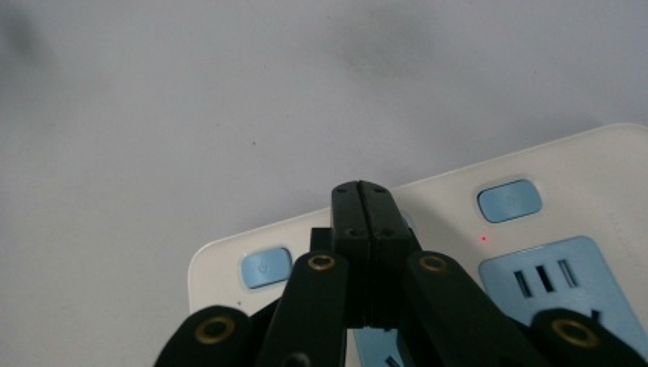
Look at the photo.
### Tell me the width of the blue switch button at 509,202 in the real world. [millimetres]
About 11mm.

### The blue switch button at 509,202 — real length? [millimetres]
It comes to about 18mm.

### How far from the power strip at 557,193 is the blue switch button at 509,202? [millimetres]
About 14mm.

